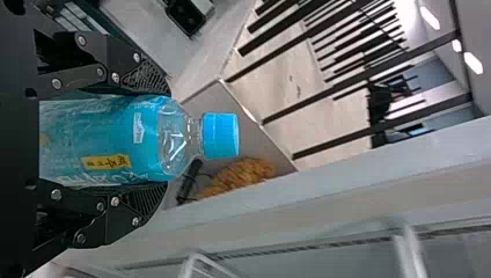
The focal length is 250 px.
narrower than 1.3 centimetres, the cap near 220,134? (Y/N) N
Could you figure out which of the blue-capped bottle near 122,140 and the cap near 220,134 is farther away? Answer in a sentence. Of the blue-capped bottle near 122,140 and the cap near 220,134, the one sitting further away is the cap.
